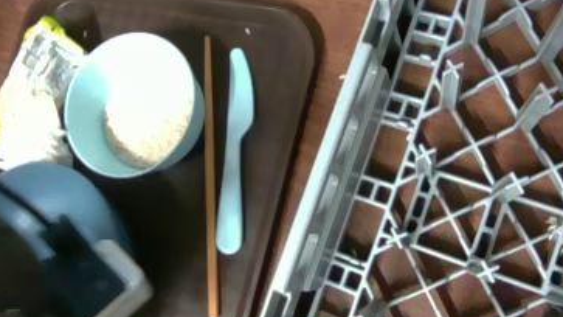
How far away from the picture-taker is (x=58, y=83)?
463 millimetres

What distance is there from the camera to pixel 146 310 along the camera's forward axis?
423 millimetres

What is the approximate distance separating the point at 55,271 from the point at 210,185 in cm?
15.1

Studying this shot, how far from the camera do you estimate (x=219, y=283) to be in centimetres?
40.8

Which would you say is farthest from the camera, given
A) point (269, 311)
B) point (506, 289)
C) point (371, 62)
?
point (506, 289)

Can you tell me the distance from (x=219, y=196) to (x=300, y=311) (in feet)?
0.381

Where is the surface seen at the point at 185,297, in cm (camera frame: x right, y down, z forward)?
(-7.9, 11.5, 41.5)

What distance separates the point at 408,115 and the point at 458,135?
0.129 feet

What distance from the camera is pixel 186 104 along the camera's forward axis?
0.427 metres

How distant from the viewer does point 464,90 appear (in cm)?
37.6

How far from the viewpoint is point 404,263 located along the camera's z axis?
0.367 m

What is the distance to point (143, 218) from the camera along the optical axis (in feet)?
1.437

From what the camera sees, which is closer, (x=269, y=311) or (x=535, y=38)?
(x=269, y=311)

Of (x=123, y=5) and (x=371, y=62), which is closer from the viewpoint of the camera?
(x=371, y=62)

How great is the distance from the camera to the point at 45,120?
1.464ft

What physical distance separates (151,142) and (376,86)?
0.202 meters

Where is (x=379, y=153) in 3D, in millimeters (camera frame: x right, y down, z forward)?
(75, -4, 385)

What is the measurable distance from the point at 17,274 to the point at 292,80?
10.29 inches

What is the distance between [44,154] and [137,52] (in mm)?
124

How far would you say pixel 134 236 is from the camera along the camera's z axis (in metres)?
0.437

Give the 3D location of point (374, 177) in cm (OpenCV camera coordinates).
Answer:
(7.0, 1.5, 37.7)

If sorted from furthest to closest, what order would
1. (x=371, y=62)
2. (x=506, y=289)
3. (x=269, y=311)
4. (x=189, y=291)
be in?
1. (x=189, y=291)
2. (x=506, y=289)
3. (x=371, y=62)
4. (x=269, y=311)

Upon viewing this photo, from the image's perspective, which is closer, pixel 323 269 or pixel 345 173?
pixel 345 173
